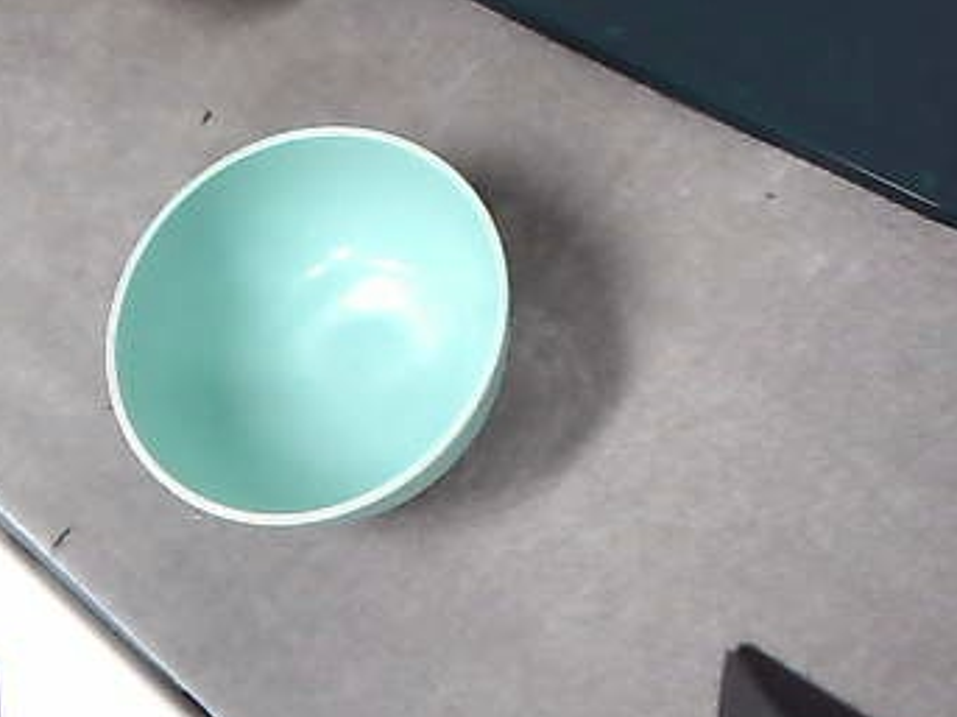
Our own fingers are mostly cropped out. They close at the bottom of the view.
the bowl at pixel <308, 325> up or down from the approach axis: down
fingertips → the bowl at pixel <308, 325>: 0.29 metres
